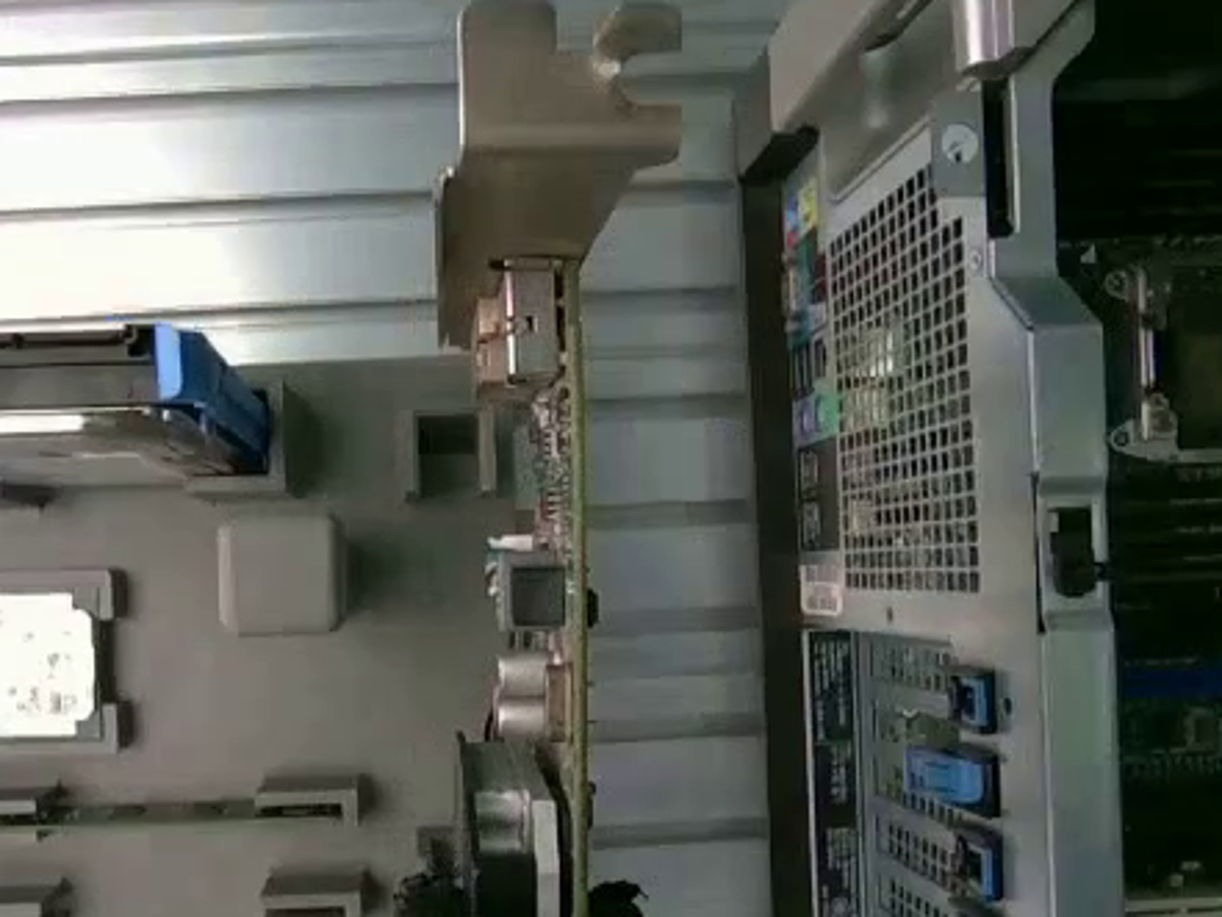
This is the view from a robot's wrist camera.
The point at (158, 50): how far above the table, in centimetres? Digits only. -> 0.0
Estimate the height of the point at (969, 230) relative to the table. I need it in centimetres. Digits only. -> 14.2
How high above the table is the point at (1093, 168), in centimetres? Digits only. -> 1.6
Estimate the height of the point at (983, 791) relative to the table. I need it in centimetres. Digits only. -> 13.9
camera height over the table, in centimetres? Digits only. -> 40.1
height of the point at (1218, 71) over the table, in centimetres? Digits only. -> 2.8
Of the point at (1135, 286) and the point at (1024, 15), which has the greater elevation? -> point at (1024, 15)
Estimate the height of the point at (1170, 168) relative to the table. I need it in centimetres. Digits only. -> 1.5
